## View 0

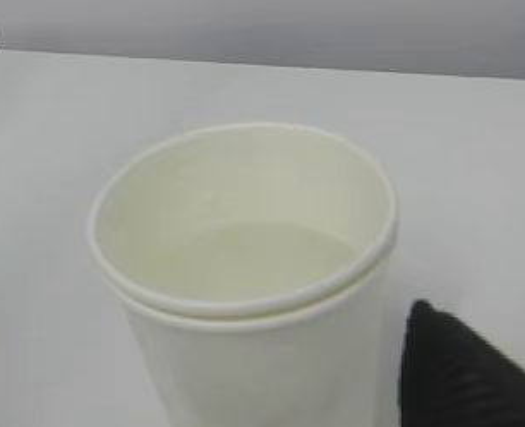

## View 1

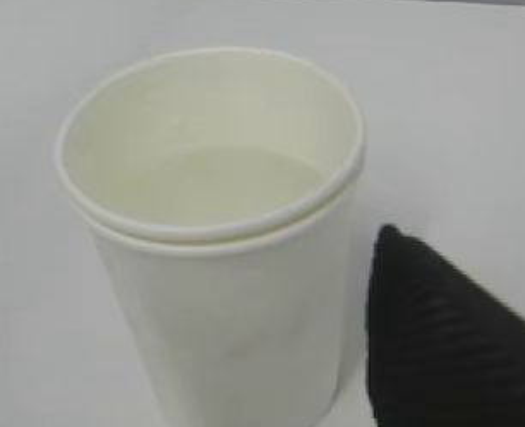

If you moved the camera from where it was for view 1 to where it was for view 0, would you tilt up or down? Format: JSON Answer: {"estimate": "up"}
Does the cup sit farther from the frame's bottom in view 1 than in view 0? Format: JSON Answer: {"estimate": "yes"}
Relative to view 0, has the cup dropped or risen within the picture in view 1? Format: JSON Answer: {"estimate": "risen"}
